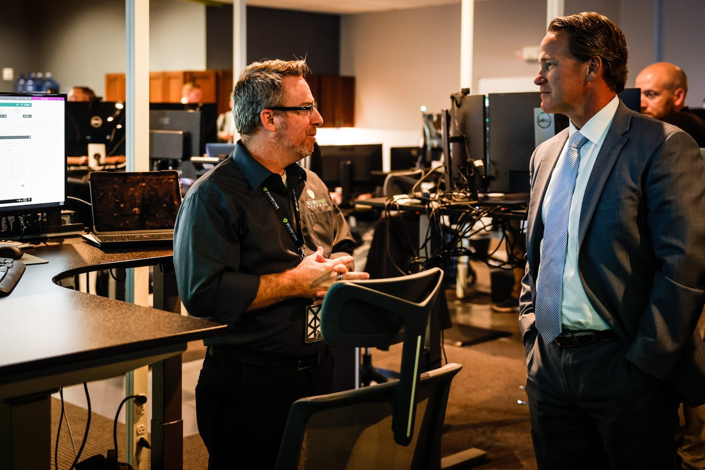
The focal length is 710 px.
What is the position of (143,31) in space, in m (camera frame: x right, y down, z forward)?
(-0.74, -0.73, 2.53)

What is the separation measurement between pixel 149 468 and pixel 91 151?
2.65 metres

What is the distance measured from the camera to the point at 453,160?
333 centimetres

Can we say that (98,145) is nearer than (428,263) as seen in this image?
No

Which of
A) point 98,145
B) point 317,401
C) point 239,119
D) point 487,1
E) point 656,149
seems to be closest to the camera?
point 317,401

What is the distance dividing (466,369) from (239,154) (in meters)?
2.66

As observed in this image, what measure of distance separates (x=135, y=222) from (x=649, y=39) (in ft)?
22.3

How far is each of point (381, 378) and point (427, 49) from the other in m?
6.98

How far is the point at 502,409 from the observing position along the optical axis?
3488 mm

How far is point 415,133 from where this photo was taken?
32.0 feet

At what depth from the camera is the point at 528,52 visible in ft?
28.0

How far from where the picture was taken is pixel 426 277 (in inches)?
48.1

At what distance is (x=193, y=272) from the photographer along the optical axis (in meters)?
1.64

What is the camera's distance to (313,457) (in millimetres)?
1182

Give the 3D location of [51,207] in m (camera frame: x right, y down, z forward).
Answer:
(-0.96, -0.09, 2.27)

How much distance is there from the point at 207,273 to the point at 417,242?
2425 millimetres

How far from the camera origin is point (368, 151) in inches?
230

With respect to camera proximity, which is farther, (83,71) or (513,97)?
(83,71)

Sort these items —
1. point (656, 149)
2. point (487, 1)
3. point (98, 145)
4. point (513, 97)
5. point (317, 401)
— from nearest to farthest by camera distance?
point (317, 401) → point (656, 149) → point (513, 97) → point (98, 145) → point (487, 1)

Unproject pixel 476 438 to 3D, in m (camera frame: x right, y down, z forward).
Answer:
(0.55, 0.90, 3.14)

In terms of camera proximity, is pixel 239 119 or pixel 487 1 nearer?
pixel 239 119

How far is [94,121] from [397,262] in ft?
7.73

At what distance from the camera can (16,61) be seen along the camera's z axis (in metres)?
10.7
